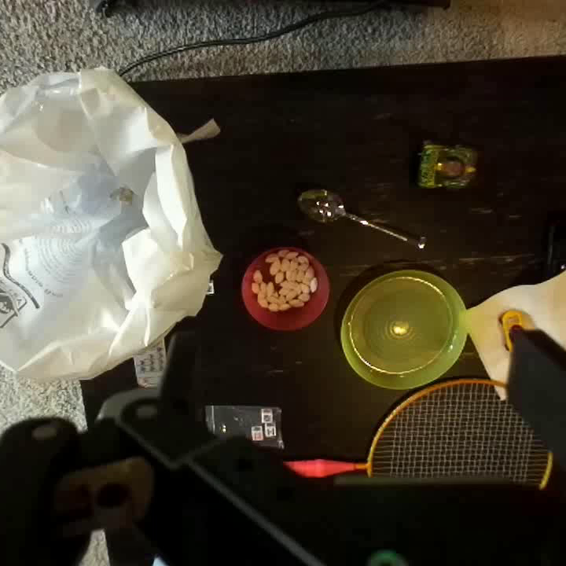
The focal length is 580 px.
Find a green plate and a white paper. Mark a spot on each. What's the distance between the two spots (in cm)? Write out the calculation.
Green plate: pixel (403, 314), depth: about 84.9 cm
White paper: pixel (560, 310), depth: about 84.7 cm
Difference in the image plane: about 22.9 cm
Depth difference = 84.9 - 84.7 = 0.2 cm
Distance = sqrt(difference in the image plane^2 + depth difference^2) = sqrt(22.9^2 + 0.2^2) = 22.9 cm
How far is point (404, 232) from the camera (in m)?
0.818
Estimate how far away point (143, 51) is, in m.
1.191
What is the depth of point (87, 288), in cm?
67.4
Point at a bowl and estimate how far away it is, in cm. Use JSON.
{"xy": [286, 321], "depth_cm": 85.0}
